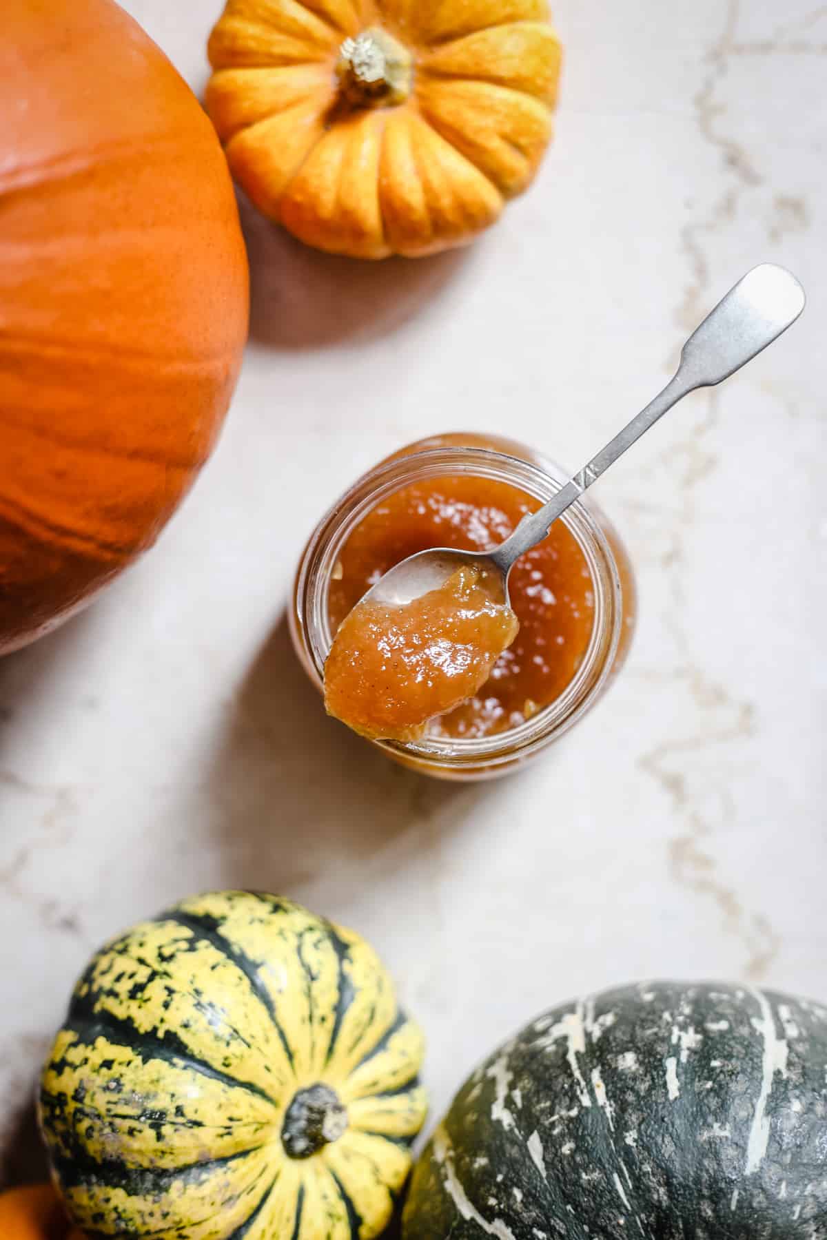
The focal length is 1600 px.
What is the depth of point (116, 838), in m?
0.399
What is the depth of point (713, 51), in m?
0.393
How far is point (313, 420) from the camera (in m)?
0.396
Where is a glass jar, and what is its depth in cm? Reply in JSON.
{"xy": [578, 525], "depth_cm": 35.2}
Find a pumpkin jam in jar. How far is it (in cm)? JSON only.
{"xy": [539, 590], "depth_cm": 35.9}
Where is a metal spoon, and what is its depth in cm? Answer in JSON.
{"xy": [697, 367], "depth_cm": 34.2}
